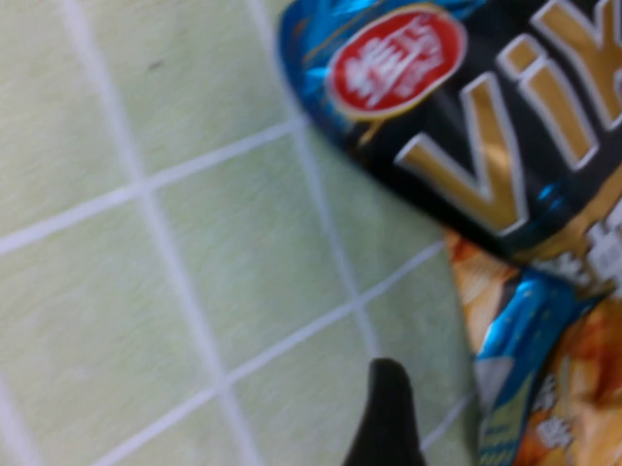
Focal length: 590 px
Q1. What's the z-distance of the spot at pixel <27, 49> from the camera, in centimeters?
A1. I'd estimate 11.2 cm.

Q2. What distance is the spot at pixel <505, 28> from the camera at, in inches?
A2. 5.2 in or so.

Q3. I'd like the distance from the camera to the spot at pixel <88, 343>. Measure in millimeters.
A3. Estimated at 119 mm.

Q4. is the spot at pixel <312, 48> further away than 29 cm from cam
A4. no

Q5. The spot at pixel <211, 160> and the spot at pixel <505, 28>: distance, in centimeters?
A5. Best guess: 7.2 cm.

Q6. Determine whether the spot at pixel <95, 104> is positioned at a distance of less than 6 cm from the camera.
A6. no

